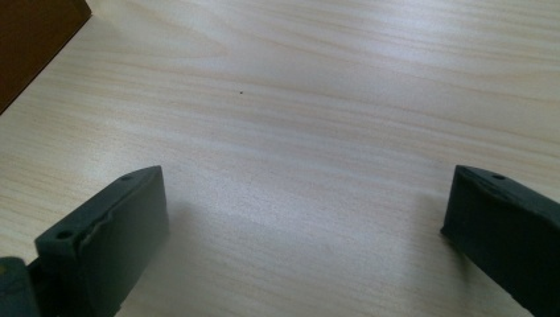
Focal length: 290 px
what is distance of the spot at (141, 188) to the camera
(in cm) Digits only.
8.0
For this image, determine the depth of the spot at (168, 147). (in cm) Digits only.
14.6
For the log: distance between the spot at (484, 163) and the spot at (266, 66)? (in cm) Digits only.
12.4
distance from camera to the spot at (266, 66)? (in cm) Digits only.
16.9
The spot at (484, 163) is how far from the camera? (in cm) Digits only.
13.6
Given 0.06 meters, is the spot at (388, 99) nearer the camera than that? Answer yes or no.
No.
